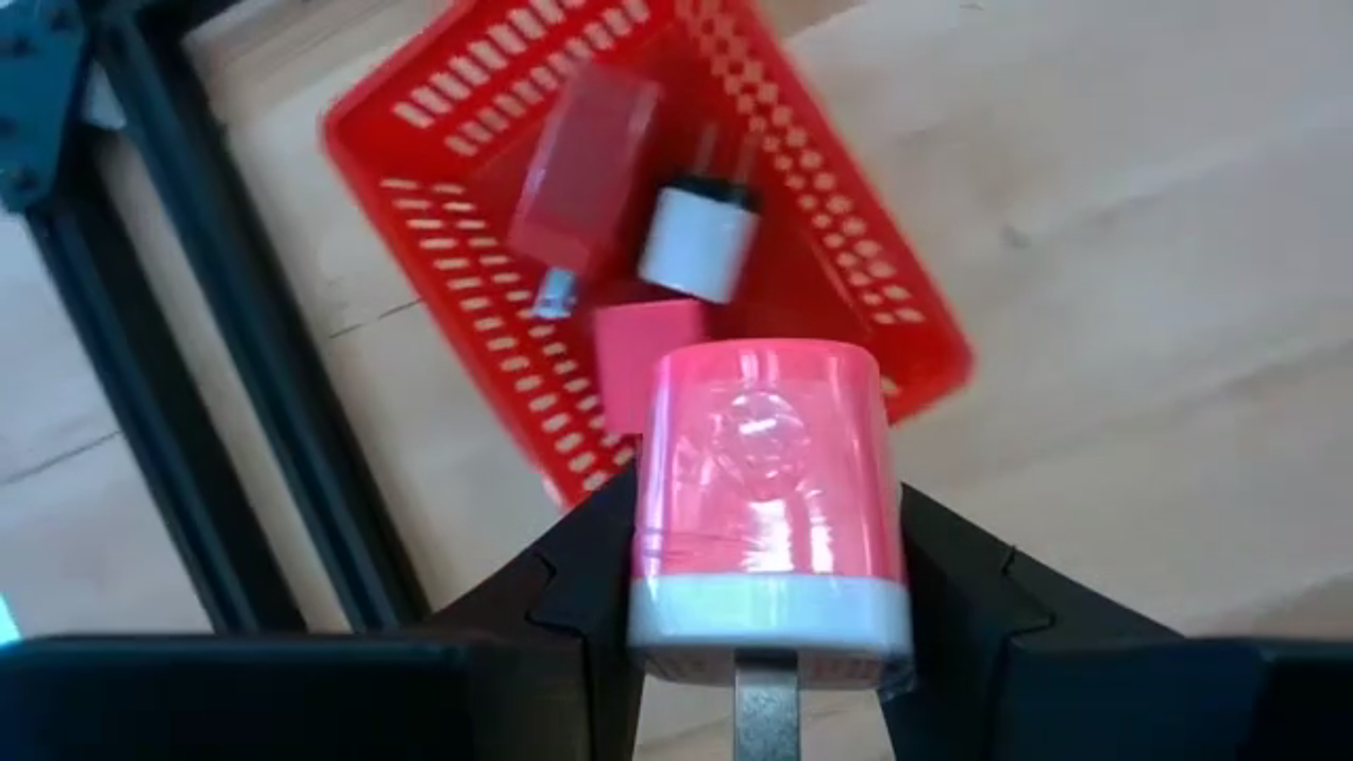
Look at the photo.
Suppose the metal prong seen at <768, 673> and the red charger block seen at <599, 127> were aligned directly in front of the lens, one behind the other. Which would hide the other, the red charger block seen at <599, 127> or the metal prong?

the metal prong

Would the red charger block seen at <599, 127> need a longer hook than the metal prong to pull it in to the camera?

yes

